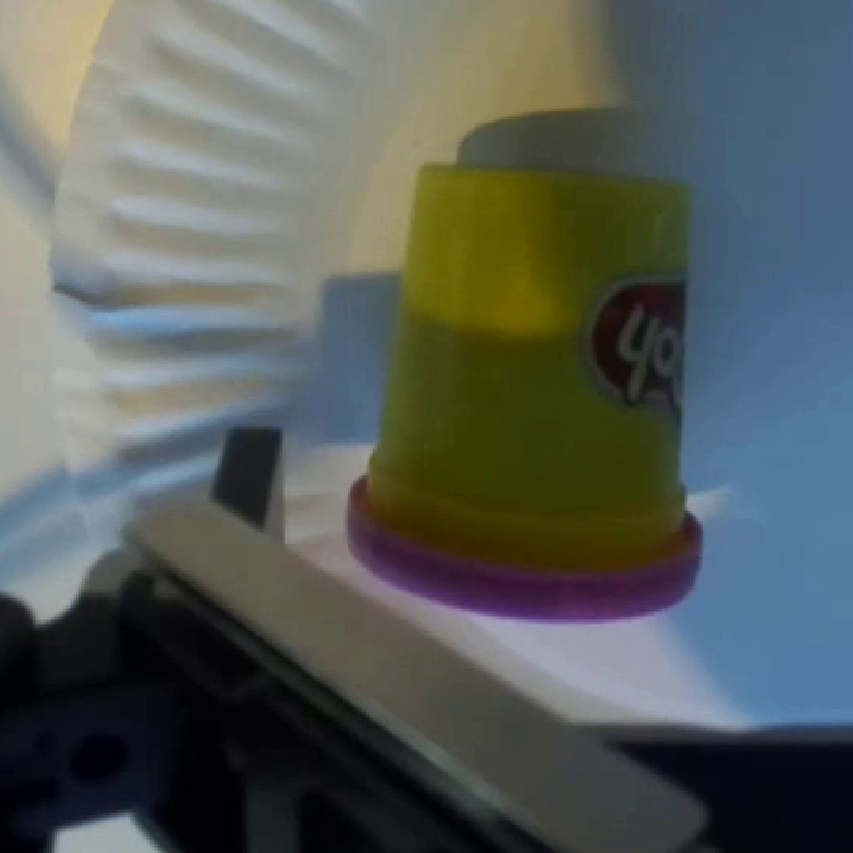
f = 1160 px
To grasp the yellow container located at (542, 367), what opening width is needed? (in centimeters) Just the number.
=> 4
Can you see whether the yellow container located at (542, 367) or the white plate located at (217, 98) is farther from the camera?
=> white plate
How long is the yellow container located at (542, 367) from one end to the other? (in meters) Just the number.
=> 0.05
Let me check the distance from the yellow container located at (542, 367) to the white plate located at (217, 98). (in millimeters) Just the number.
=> 64
